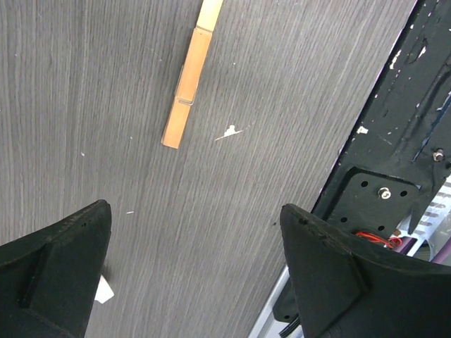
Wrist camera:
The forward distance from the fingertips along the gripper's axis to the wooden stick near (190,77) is 10.9 centimeters.
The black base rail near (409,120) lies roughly 21.2 centimeters from the fingertips.
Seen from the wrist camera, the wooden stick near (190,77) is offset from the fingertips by 0.4 centimeters left.
